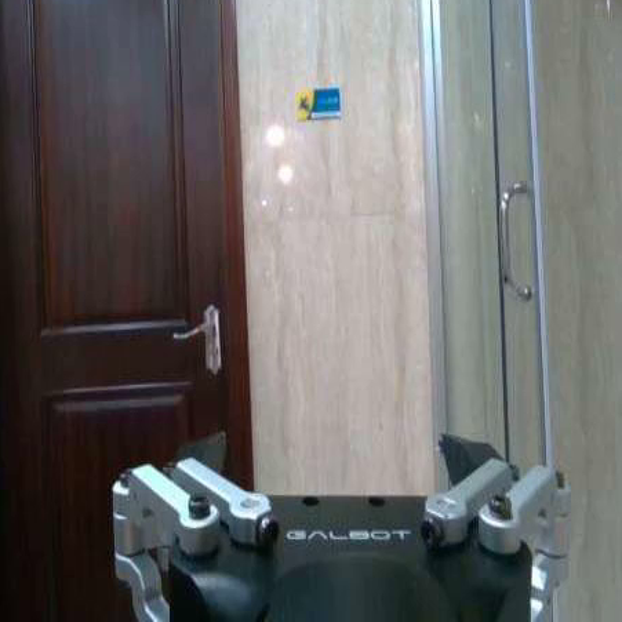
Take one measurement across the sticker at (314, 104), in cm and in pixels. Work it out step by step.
Actual size ≈ 12.2 cm
Edges: (297, 106), (341, 102)
Apparent size = √((341 − 297)² + (106 − 102)²) = 44 px
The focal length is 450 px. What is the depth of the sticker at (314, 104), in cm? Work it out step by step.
Depth = focal length × actual size ÷ apparent size = 450 × 12.2 ÷ 44 = 124.8 cm
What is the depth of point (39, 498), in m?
1.273
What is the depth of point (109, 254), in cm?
129.5
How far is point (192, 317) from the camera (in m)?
1.302
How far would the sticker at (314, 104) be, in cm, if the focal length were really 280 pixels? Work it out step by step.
Depth = focal length × actual size ÷ apparent size = 280 × 12.2 ÷ 44 = 77.6 cm
